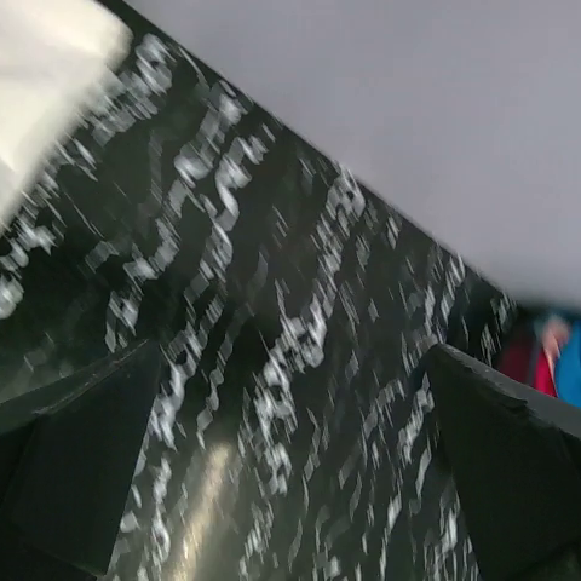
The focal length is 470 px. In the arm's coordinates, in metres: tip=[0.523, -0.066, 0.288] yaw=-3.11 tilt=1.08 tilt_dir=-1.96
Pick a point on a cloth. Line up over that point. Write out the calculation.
Cloth: pixel (4, 72)
Where the gripper would land: (83, 336)
Gap right in the image ~ -0.064 m
Gap up in the image ~ 0.188 m
Image right, in the arm's axes = (cos(yaw), sin(yaw)) = (cos(-3.11), sin(-3.11)) = (-1.000, -0.032)
Image up, in the arm's axes = (-sin(yaw), cos(yaw)) = (0.032, -1.000)
Move = gap right * image right + gap up * image up = -0.064 * (-1.000, -0.032) + 0.188 * (0.032, -1.000) = (0.070, -0.186) m
New position = tip + move = (0.523, -0.066) + (0.070, -0.186) = (0.593, -0.252) m
Distance to move = sqrt(0.070**2 + (-0.186)**2) = 0.199 m
Lined up before moving (within 0.02 m)? 0.199 >= 0.02, so no
